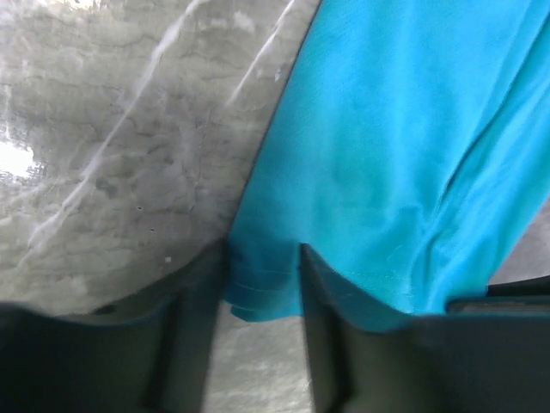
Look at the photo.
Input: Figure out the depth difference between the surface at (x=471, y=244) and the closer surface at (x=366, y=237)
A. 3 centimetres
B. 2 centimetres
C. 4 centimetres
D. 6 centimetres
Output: C.
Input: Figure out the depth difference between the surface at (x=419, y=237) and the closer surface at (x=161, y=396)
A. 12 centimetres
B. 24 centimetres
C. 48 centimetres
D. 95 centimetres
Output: A.
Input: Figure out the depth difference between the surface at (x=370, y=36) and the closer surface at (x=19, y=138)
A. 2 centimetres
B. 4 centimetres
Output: B.
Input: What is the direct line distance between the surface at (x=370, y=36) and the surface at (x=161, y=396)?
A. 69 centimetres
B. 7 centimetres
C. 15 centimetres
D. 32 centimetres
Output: C.
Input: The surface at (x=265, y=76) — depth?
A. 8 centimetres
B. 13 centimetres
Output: B.
